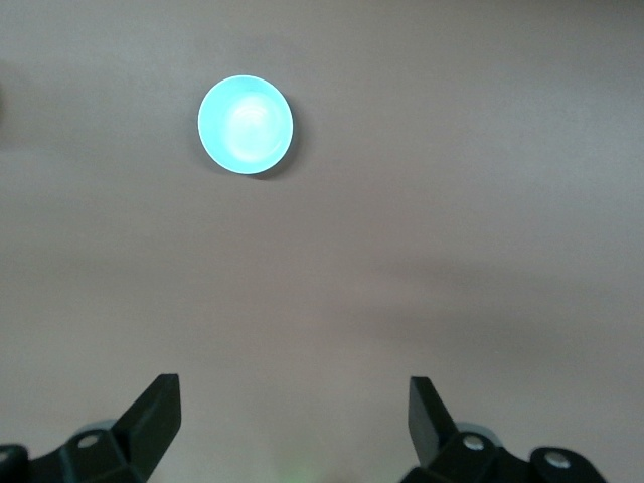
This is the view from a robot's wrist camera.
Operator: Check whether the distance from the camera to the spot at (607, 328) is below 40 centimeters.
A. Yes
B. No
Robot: B
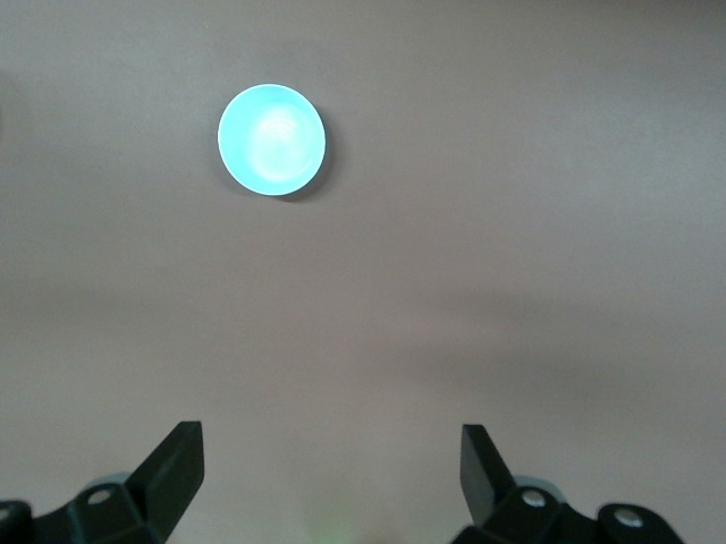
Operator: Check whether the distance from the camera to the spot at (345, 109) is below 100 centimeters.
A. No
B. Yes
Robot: B
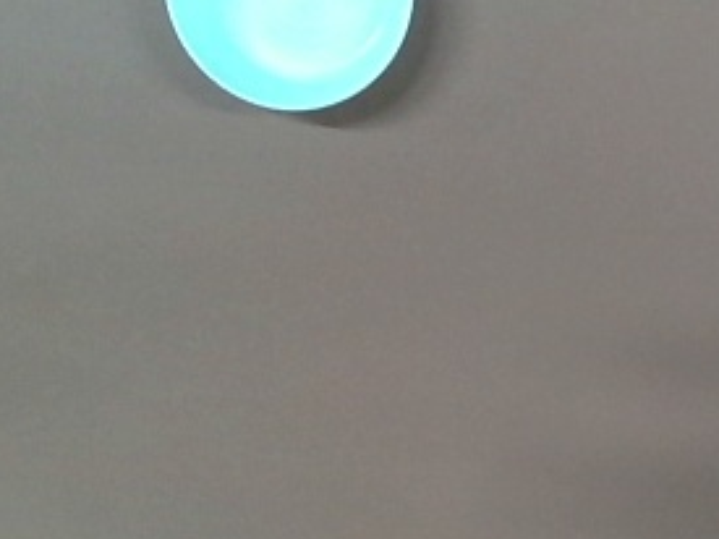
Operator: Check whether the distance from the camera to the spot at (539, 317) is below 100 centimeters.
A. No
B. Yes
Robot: B
